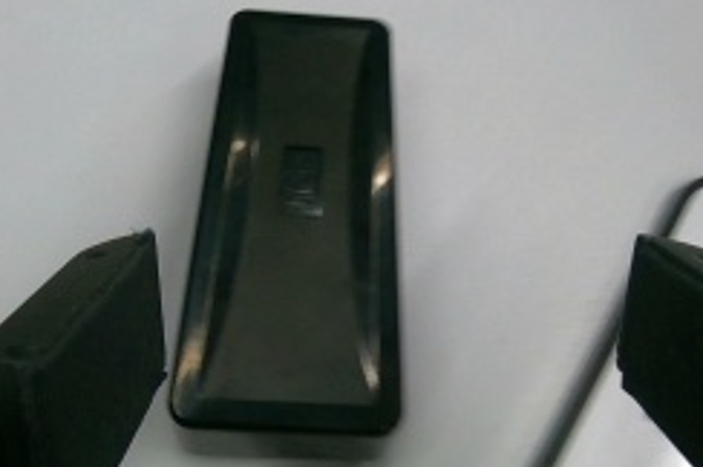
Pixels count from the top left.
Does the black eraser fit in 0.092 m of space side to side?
Yes
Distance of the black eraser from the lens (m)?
0.153 m
